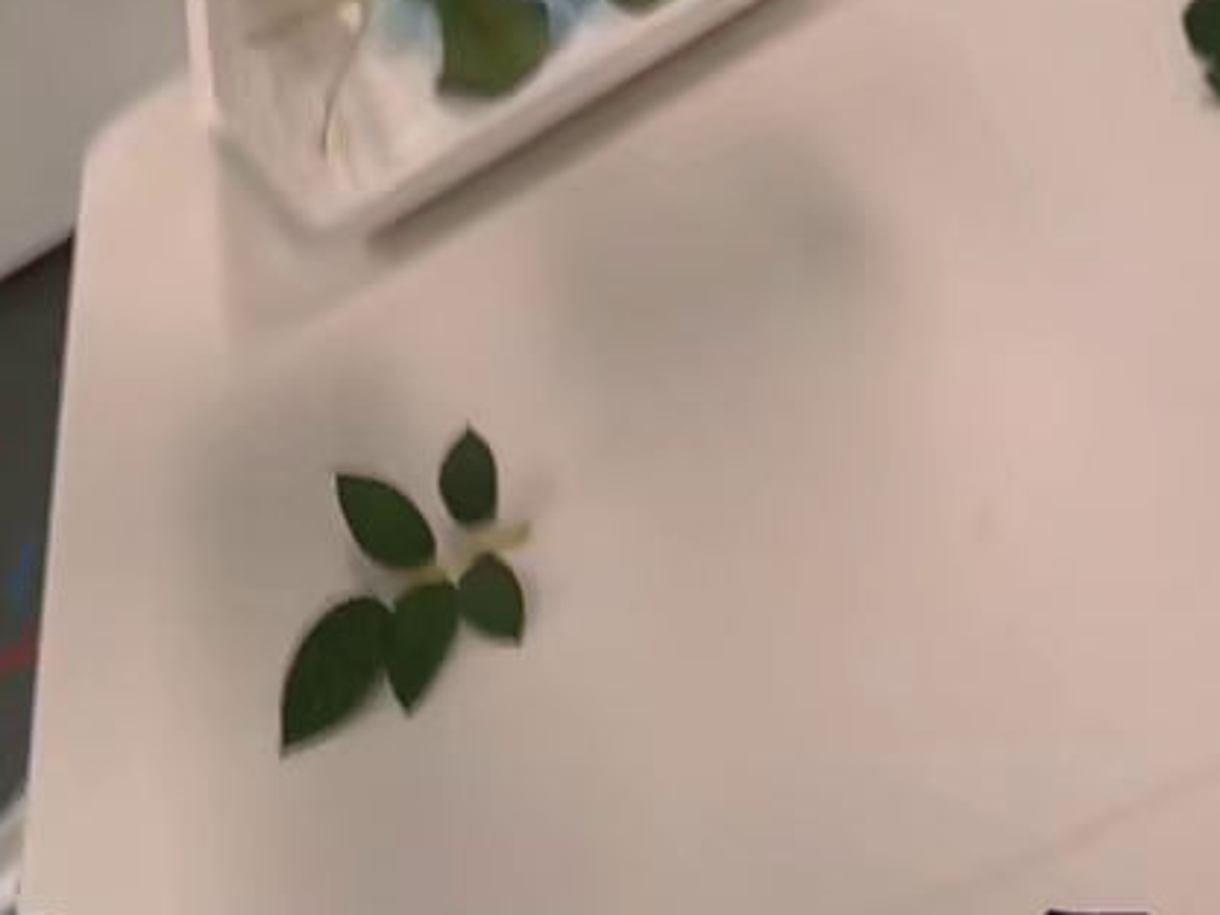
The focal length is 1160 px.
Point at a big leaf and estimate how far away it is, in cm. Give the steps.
Pixel: (485, 36)
Edge pixels: (444, 36), (549, 36)
Span in the image = 549 - 444 = 105 px
Actual span ~ 7.0 cm
Distance = focal length * actual span / span in the image = 1160 * 7.0 / 105 = 77.3 cm
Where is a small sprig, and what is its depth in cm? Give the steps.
Pixel: (347, 655)
Edge pixels: (348, 476), (426, 697)
Span in the image = sqrt((426 - 348)**2 + (697 - 476)**2) = 234 px
Actual span ~ 10.5 cm
Distance = focal length * actual span / span in the image = 1160 * 10.5 / 234 = 52.1 cm
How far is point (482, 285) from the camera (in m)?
0.62
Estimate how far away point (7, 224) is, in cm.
257.4
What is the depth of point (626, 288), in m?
0.56
